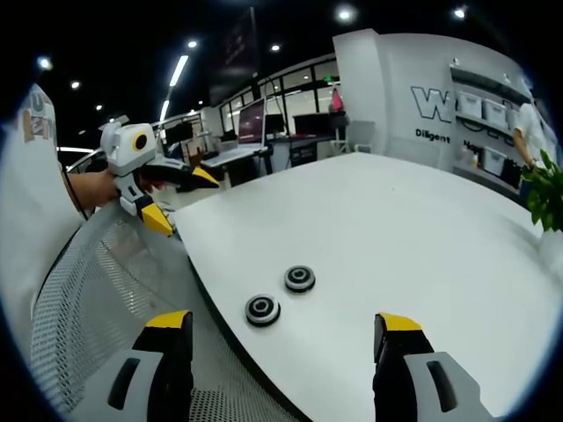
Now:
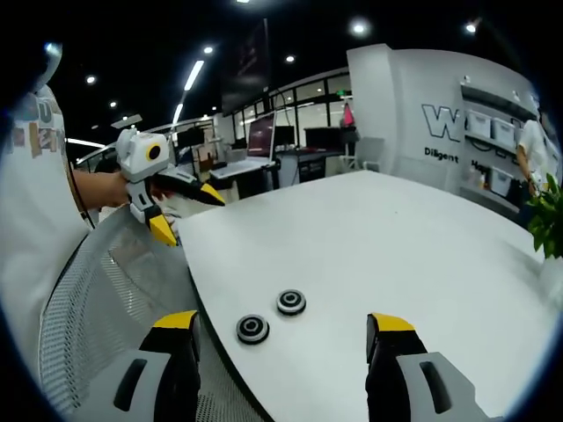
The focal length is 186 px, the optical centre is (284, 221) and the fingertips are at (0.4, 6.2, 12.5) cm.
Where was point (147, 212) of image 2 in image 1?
[138, 202]
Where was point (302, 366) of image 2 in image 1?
[318, 345]
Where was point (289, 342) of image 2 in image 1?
[300, 321]
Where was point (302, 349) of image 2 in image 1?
[316, 327]
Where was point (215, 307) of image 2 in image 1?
[220, 291]
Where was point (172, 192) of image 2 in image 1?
[163, 182]
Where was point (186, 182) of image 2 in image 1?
[176, 168]
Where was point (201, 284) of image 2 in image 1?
[203, 270]
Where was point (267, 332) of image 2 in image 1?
[278, 311]
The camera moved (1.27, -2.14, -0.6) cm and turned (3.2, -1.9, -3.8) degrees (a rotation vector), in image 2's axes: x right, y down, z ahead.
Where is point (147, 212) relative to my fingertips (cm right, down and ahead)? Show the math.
In image 1: (138, 202)
Lens distortion: too large to triangulate
Depth ≈ 18.1 cm
Right of the camera ≈ -16.5 cm
Down from the camera ≈ -1.1 cm
From the fingertips = (right, down, depth) - fingertips = (-16.5, -1.1, 18.1) - (0.4, 6.2, 12.5) = (-16.9, -7.3, 5.6) cm
Between the fingers? no
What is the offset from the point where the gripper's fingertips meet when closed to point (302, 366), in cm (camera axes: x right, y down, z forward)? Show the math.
In image 1: (318, 345)
Lens distortion: large, but it has little effect on this depth
Without the rotation = (318, 345) rotated by (-3.2, 1.9, 3.8) degrees = (317, 364)
Disparity in x = 317 - 302 = 15 px
Pixels from centre = 317 - 284 = 33 px
Depth = (focal length * move right - pixels from centre * move ahead) / disparity = (186 * 1.27 - 33 * (-0.6)) / 15 = (236.22 - (-19.8)) / 15 = 256.02 / 15 = 17.1 cm
Right of the camera ≈ 2.1 cm
Down from the camera ≈ 17.1 cm
From the fingertips = (right, down, depth) - fingertips = (2.1, 17.1, 17.1) - (0.4, 6.2, 12.5) = (1.7, 10.9, 4.6) cm
Between the fingers? no
